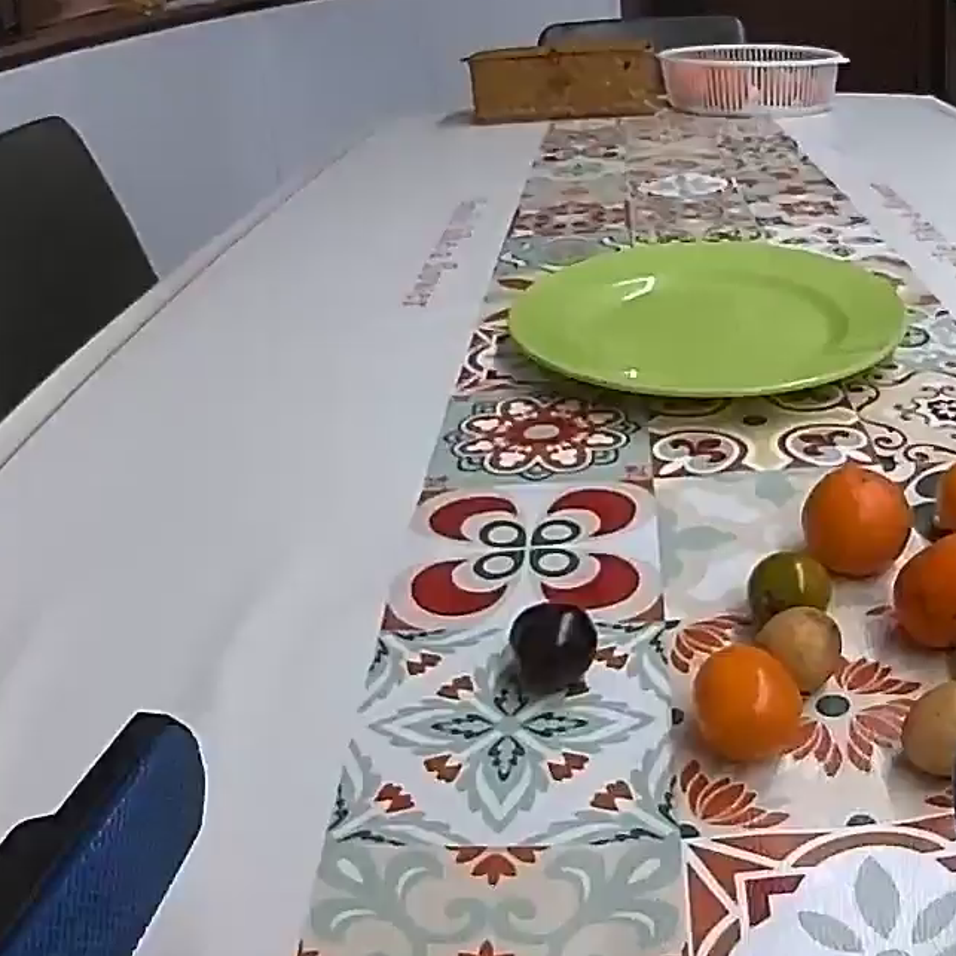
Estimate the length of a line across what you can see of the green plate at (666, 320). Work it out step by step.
True size ≈ 21.2 cm
Edges: (510, 319), (903, 319)
Apparent size = 903 − 510 = 393 px
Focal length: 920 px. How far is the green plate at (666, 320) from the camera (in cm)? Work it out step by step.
Depth = focal length × true size / apparent size = 920 × 21.2 / 393 = 49.6 cm
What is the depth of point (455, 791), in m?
0.246
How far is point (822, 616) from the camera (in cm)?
26.3
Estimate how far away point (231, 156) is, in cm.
179.0
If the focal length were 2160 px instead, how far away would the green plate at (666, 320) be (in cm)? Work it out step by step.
Depth = focal length × true size / apparent size = 2160 × 21.2 / 393 = 116.5 cm
